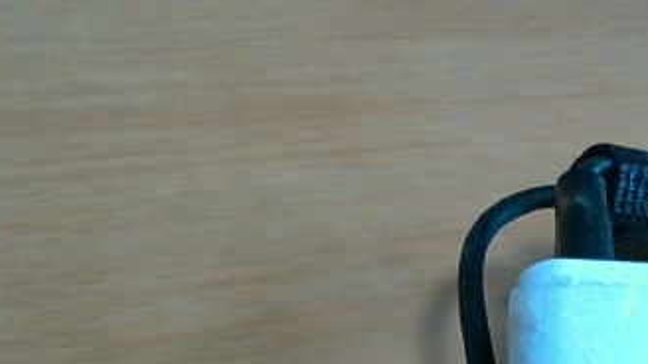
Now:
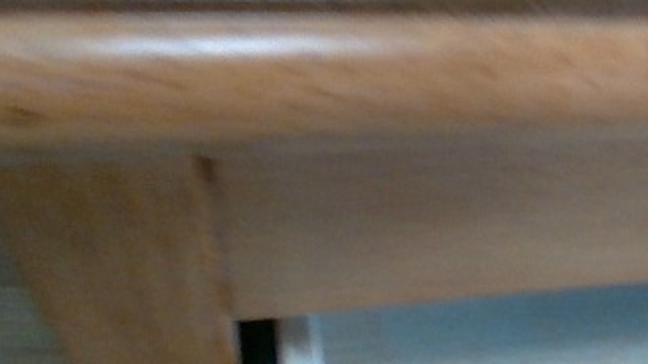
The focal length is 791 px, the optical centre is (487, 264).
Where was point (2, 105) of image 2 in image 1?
out of view
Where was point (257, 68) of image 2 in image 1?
out of view
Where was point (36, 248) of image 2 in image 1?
out of view
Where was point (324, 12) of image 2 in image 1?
out of view
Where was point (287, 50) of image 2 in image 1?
out of view
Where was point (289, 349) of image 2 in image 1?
out of view
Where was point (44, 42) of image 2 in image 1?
out of view
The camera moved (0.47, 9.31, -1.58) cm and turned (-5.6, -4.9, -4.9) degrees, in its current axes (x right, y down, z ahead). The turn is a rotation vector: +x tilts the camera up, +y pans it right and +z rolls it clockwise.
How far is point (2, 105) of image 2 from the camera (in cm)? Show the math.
Same point in image 1: out of view, so can't triangulate
Estimated depth ≈ 10.9 cm
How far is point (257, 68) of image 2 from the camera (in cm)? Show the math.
Same point in image 1: out of view, so can't triangulate
Estimated depth ≈ 11.9 cm
